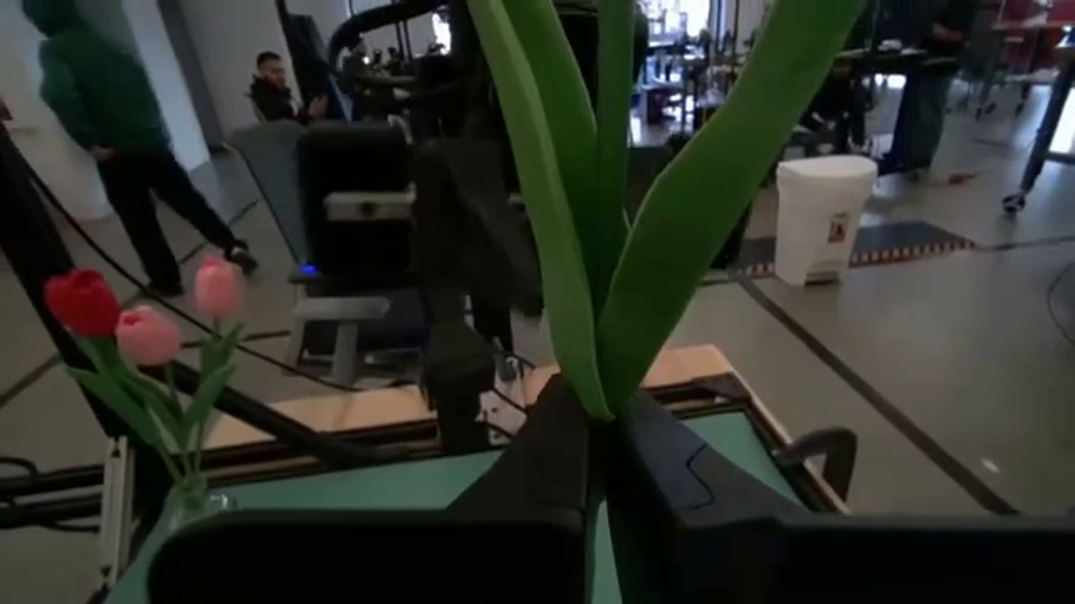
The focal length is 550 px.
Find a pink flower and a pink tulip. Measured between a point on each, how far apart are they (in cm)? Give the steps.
Pink flower: at (219, 282), depth ~ 43.1 cm
Pink tulip: at (146, 333), depth ~ 37.0 cm
Offset in the image plane ~ 3.9 cm
Depth offset = 43.1 - 37.0 = 6.1 cm
Distance = sqrt(offset in the image plane**2 + depth offset**2) = sqrt(3.9**2 + 6.1**2) = 7.2 cm
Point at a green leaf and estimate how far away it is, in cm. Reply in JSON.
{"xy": [684, 223], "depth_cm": 9.3}
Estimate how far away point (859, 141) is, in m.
4.38
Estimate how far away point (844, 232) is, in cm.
279.2
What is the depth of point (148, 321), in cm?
37.0
